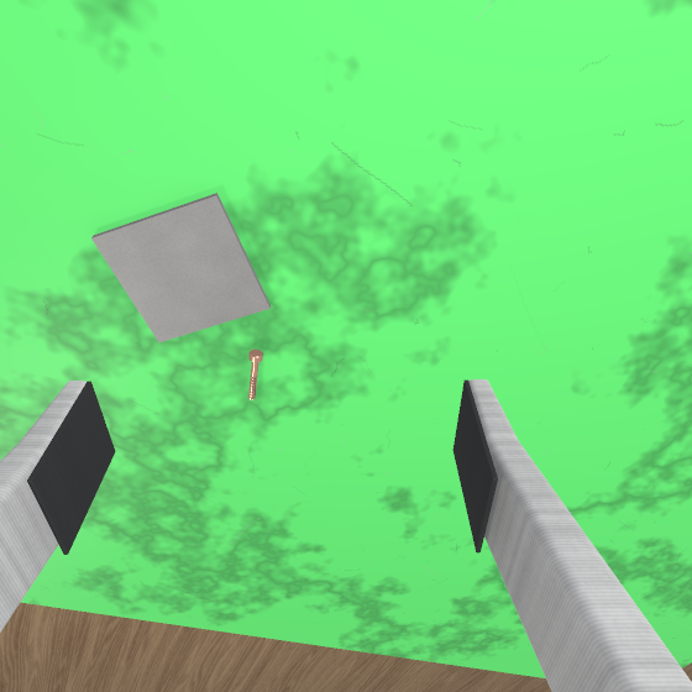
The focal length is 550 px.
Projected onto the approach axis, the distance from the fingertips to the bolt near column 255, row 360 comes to 0.087 m.
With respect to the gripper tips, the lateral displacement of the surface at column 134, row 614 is 0.117 m left.
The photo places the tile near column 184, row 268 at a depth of 0.200 m.
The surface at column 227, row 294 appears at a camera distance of 0.208 m.
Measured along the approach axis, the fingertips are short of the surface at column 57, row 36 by 0.090 m.
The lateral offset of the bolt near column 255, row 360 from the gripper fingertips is 0.022 m left.
